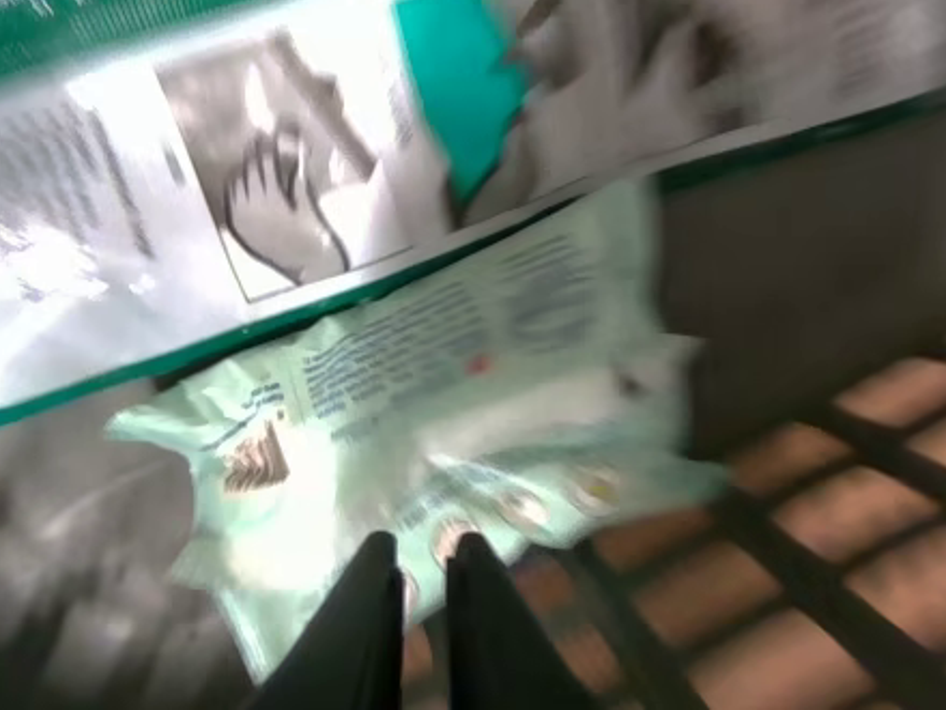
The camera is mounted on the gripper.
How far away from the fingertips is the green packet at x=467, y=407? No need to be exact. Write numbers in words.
sixty-eight millimetres
